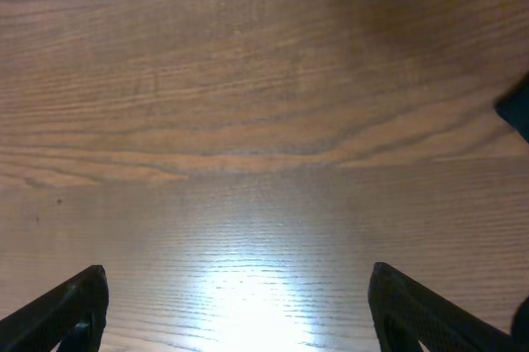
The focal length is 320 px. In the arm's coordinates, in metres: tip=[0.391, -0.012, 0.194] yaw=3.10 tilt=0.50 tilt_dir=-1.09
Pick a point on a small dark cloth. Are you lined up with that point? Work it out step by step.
Small dark cloth: at (526, 108)
Where the gripper would land: (296, 212)
Error right in the picture ≈ 0.170 m
Error up in the picture ≈ 0.085 m
Picture right, in the arm's axes = (cos(yaw), sin(yaw)) = (cos(3.10), sin(3.10)) = (-0.999, 0.042)
Picture up, in the arm's axes = (-sin(yaw), cos(yaw)) = (-0.042, -0.999)
Move = error right × picture right + error up × picture up = 0.170 × (-0.999, 0.042) + 0.085 × (-0.042, -0.999) = (-0.173, -0.078) m
New position = tip + move = (0.391, -0.012) + (-0.173, -0.078) = (0.218, -0.090) m
Length of the move = √((-0.173)² + (-0.078)²) = 0.190 m
Lined up (within 0.02 m)? 0.190 ≥ 0.02, so no
